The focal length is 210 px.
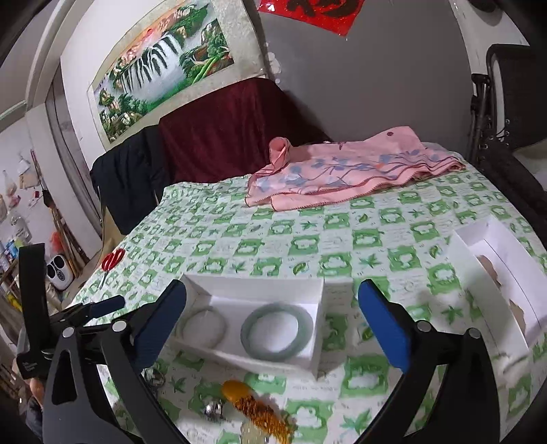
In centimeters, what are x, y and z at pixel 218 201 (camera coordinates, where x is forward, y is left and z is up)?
(52.5, 13.6, 5.7)

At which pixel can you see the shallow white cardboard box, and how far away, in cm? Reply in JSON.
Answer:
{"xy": [260, 297], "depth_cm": 23.6}

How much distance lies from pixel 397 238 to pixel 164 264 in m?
0.401

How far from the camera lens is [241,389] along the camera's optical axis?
0.480 feet

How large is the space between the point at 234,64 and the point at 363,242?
71.2 cm

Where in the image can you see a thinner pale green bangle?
(204, 328)

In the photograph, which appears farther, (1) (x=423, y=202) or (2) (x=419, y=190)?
(2) (x=419, y=190)

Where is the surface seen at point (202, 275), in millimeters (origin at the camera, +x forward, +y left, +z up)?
(246, 86, -64)

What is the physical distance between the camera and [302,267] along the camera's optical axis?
0.272 meters

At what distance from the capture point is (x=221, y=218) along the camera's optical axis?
0.449 meters

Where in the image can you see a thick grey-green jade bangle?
[277,333]

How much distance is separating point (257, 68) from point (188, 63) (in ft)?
0.987

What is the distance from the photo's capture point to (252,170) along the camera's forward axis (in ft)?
1.978

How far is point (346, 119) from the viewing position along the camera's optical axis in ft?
2.073

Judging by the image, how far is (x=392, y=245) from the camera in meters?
0.252

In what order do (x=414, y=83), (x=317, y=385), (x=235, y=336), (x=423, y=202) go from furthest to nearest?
(x=414, y=83) → (x=423, y=202) → (x=235, y=336) → (x=317, y=385)

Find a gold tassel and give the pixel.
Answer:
[255, 408]

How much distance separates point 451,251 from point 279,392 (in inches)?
9.82

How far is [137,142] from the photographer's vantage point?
77.0 centimetres

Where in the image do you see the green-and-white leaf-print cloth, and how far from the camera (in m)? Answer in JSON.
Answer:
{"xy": [308, 239], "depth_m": 0.317}

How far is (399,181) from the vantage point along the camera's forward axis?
13.90 inches

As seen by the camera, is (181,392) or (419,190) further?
(419,190)
